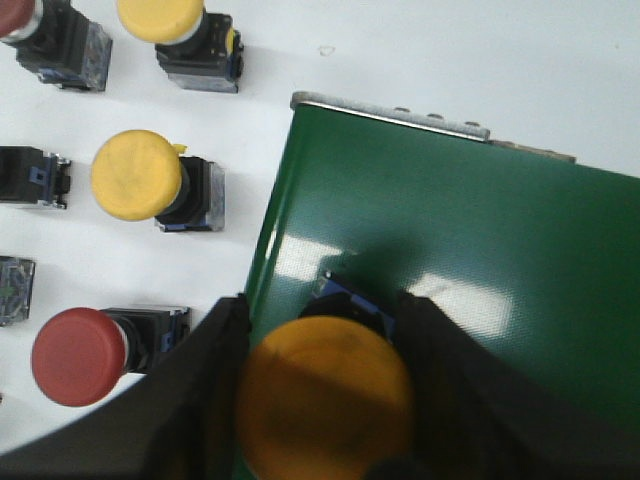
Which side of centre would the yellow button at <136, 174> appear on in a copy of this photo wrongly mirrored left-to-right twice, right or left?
Left.
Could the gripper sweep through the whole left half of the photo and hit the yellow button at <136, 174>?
Yes.
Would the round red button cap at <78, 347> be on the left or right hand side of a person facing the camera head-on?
Right.
